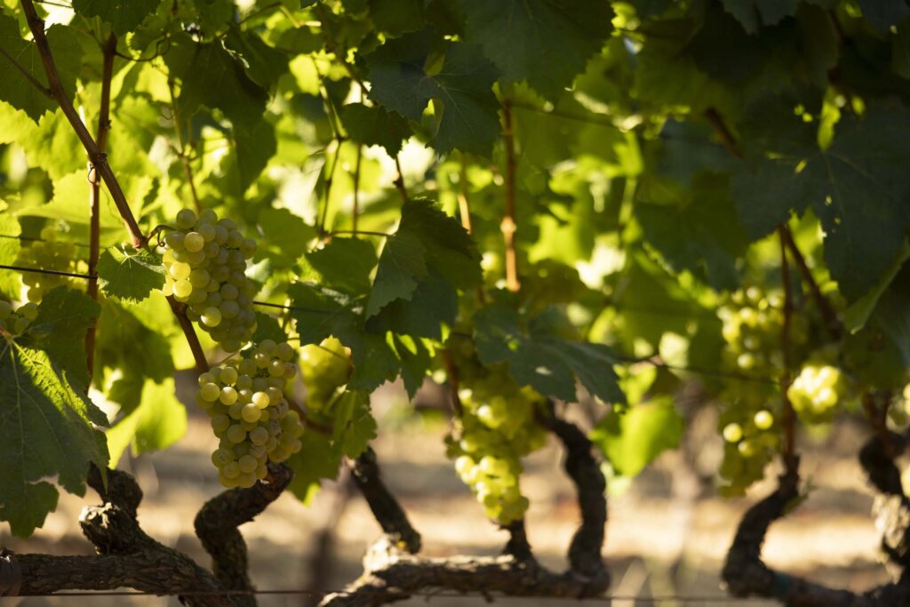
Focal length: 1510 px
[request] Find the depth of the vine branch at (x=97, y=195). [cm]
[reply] 119 centimetres
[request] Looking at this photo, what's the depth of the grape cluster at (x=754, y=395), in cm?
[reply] 158 centimetres
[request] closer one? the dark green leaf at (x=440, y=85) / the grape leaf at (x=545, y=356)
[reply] The dark green leaf
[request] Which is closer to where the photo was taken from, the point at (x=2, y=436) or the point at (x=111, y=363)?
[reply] The point at (x=2, y=436)
